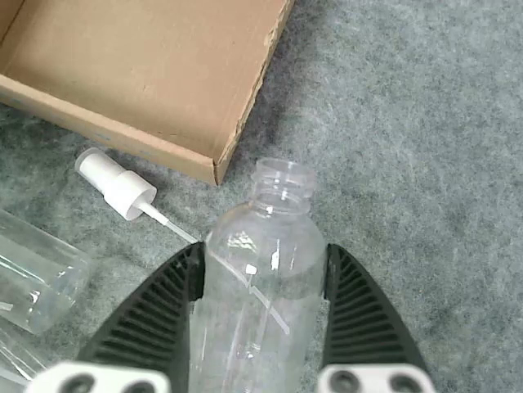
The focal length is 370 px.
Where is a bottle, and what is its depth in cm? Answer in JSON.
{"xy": [44, 272], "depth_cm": 19.9}
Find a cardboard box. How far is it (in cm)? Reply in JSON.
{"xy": [157, 79], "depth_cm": 22.1}
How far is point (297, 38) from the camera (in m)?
0.23
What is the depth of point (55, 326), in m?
0.20
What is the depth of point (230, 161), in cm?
20.9
